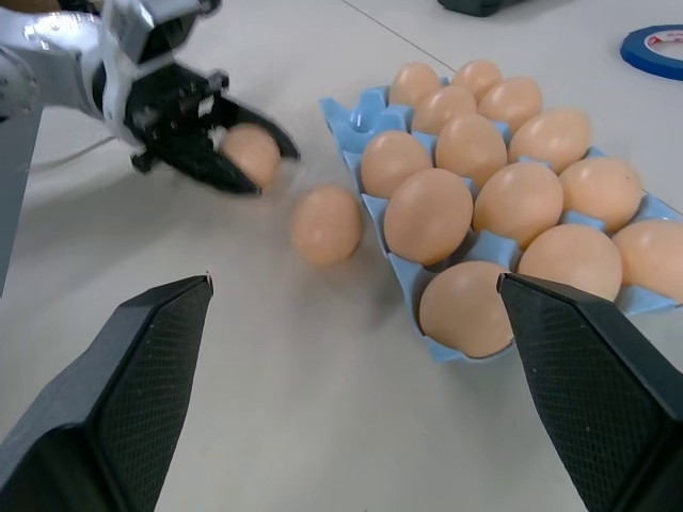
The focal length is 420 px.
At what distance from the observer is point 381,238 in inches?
8.19

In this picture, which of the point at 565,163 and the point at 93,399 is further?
the point at 565,163

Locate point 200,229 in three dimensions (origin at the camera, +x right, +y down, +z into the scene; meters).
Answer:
(-0.090, -0.019, 0.284)

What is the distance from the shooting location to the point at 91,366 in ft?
0.205

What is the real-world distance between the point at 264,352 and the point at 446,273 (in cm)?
9.8

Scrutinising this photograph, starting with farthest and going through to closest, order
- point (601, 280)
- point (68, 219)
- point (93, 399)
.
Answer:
point (68, 219) > point (601, 280) > point (93, 399)

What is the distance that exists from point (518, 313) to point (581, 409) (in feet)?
0.096

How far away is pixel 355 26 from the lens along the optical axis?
521 millimetres

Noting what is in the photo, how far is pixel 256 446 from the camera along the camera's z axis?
0.580ft

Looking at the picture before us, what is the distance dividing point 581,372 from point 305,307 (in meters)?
0.167

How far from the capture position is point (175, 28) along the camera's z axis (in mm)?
240

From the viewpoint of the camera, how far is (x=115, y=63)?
0.247m

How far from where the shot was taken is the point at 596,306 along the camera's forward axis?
0.244 ft

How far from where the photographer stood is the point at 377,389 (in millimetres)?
190

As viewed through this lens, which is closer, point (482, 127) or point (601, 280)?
point (601, 280)

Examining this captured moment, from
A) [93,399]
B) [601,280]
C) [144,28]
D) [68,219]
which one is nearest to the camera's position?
[93,399]

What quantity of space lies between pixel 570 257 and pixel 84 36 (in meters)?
0.303

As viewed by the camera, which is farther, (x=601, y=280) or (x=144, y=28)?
(x=144, y=28)

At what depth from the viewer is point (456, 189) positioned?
0.189 meters

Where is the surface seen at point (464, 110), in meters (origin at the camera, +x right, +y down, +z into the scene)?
(0.079, -0.089, 0.254)

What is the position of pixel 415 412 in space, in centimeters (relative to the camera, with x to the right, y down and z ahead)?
(3.5, 6.6, 18.0)

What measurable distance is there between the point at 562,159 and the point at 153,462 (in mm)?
229

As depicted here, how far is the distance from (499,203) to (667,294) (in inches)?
2.99
